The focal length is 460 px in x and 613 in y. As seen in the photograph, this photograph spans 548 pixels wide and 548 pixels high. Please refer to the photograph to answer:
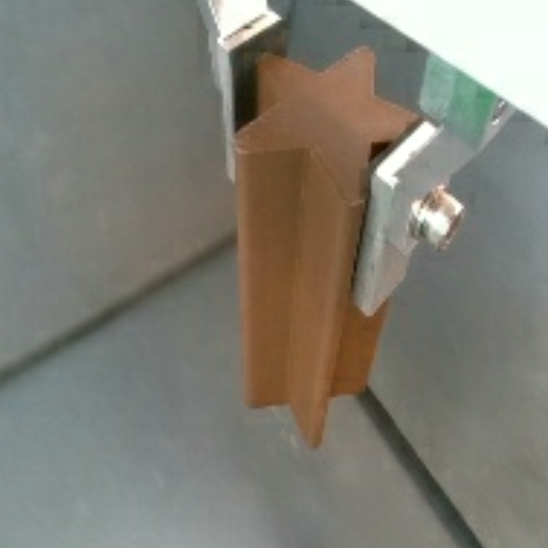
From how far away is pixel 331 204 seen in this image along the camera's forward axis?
4.63 inches

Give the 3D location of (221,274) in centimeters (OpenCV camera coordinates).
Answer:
(-4.0, 0.0, 35.1)

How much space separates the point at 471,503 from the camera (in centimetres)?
24.5

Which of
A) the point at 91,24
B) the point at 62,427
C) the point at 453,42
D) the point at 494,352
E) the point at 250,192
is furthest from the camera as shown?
the point at 91,24

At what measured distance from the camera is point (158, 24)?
1.076 feet

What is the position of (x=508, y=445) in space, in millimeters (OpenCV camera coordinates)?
(128, 70, 239)

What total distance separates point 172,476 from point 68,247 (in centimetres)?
13.6

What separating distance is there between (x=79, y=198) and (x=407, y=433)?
0.795ft

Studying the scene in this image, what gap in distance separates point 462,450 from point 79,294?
0.841ft

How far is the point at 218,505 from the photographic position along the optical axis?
260 mm

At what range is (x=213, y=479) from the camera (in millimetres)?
268

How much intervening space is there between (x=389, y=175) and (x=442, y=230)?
0.051 feet

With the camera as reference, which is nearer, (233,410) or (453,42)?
(453,42)

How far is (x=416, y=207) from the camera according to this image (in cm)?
10.9

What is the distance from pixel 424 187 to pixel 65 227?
10.48 inches

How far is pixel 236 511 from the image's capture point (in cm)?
25.9

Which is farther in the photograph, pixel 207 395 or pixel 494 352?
pixel 207 395

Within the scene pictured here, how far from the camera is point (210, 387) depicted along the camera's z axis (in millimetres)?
300

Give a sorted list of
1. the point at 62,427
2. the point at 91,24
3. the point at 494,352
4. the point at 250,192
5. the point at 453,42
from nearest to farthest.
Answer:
1. the point at 453,42
2. the point at 250,192
3. the point at 494,352
4. the point at 62,427
5. the point at 91,24

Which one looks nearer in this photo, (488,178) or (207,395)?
(488,178)

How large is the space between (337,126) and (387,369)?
18.1cm

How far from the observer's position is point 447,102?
9.9 cm

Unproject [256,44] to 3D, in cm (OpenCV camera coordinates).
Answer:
(-0.5, -5.2, 14.2)
